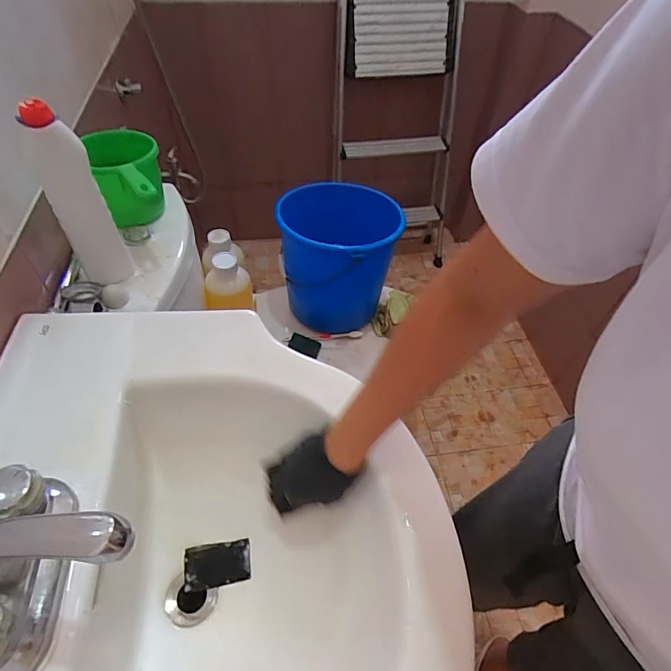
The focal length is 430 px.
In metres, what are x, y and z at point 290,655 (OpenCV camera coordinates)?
(-0.046, 0.329, 0.440)

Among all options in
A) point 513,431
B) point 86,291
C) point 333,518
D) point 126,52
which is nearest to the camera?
point 333,518

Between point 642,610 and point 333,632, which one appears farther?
point 333,632

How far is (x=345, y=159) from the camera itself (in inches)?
57.05

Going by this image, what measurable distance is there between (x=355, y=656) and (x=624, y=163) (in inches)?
18.21

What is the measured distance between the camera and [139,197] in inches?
27.89

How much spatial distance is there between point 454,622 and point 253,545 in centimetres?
25.1

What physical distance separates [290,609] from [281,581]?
0.031m

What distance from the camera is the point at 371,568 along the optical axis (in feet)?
1.537

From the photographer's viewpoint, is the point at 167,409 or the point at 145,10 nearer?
the point at 167,409

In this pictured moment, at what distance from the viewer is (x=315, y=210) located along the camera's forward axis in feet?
2.818

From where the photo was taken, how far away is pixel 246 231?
1833 millimetres

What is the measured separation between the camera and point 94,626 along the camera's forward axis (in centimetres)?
46.1

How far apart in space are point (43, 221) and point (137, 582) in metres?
0.499

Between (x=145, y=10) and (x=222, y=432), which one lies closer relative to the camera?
(x=222, y=432)

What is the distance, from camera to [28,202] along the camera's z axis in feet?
1.719

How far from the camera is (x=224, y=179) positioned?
4.972 ft

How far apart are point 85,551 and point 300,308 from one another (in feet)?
2.331

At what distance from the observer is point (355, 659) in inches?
16.31

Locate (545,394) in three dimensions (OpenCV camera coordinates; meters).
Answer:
(0.709, 0.197, 1.444)

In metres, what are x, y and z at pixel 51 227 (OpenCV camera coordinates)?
(-0.415, -0.158, 0.627)

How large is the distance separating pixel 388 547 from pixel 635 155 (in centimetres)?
42.6

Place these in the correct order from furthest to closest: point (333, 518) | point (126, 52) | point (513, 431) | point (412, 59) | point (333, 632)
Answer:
point (513, 431) > point (412, 59) > point (126, 52) > point (333, 518) > point (333, 632)
